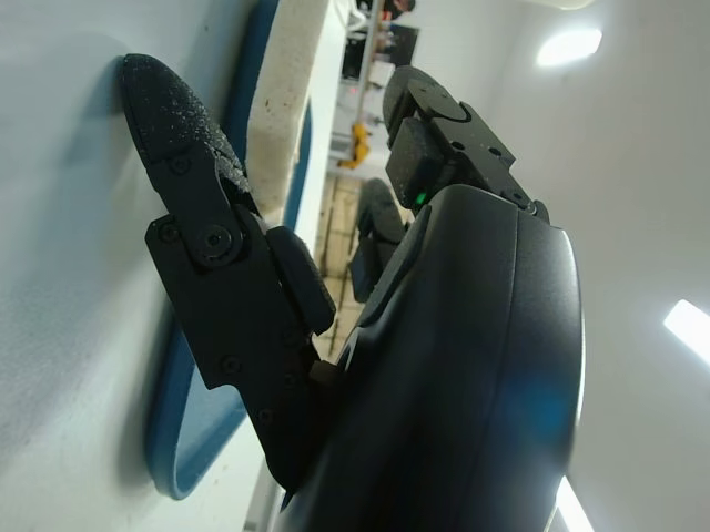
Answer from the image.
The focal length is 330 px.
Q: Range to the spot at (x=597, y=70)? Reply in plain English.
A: Its depth is about 2.65 m.
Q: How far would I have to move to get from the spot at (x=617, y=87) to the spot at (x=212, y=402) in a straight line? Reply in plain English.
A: It's about 3.44 m.
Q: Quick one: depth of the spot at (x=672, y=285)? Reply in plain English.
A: About 2.08 m.
